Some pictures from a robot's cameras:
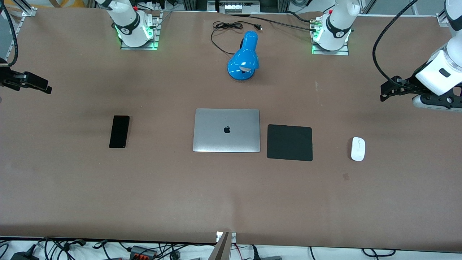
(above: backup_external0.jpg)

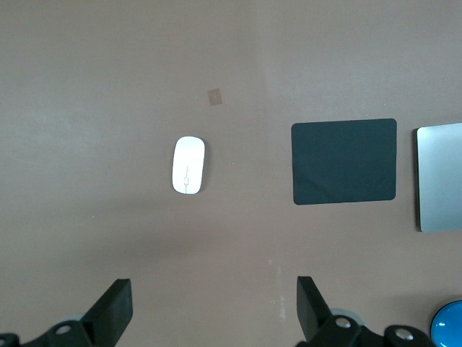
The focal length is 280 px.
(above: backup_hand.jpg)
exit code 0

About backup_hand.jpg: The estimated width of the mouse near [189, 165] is 6.1 cm.
